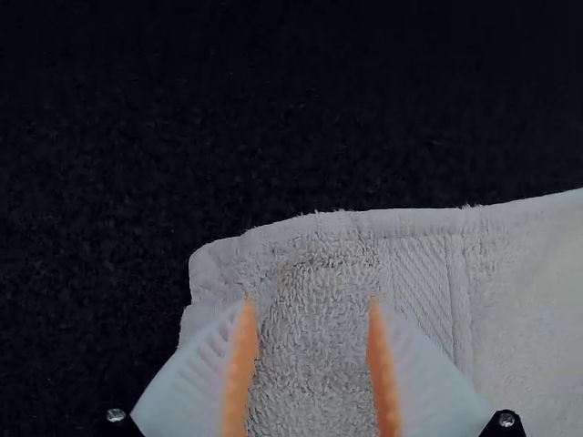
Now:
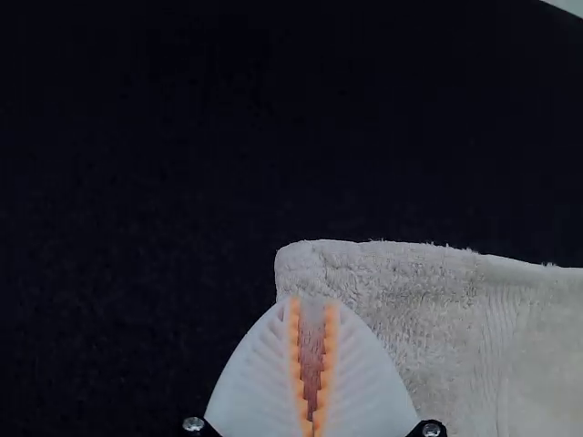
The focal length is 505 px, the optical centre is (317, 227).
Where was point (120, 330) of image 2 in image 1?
[3, 246]
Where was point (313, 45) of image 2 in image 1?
out of view
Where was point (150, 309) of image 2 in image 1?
[53, 206]
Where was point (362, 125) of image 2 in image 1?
out of view
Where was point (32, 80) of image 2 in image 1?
out of view
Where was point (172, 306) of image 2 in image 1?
[90, 196]
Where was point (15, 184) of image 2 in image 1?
out of view
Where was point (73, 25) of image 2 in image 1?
out of view
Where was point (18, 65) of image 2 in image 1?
out of view
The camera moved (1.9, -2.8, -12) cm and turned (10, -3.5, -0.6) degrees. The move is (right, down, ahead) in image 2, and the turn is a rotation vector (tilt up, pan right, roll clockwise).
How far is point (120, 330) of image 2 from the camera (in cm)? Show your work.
In image 1: (3, 246)
Lens distortion: too large to triangulate
Estimated depth ≈ 24.0 cm
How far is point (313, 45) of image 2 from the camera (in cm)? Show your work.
In image 1: out of view, so can't triangulate
Estimated depth ≈ 40.4 cm
